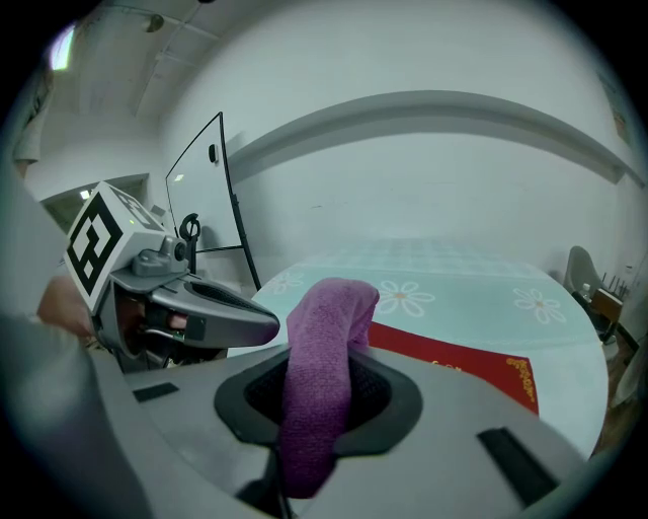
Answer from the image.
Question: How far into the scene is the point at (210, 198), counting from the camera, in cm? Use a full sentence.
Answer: The point at (210, 198) is at a depth of 83.3 cm.

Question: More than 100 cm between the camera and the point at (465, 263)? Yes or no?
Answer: no

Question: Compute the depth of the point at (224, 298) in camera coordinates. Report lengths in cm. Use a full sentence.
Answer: Along the camera's viewing axis, the point at (224, 298) is 12.9 cm out.

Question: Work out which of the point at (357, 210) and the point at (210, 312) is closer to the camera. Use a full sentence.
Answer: Weighing the point at (357, 210) against the point at (210, 312) for camera distance, the nearer is the point at (210, 312).

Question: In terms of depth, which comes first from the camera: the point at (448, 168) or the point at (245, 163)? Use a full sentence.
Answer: Comparing the point at (448, 168) and the point at (245, 163), the smaller distance from the camera belongs to the point at (448, 168).

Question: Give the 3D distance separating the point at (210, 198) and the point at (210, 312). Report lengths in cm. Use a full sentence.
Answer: The direct distance between the point at (210, 198) and the point at (210, 312) works out to 111.0 cm.

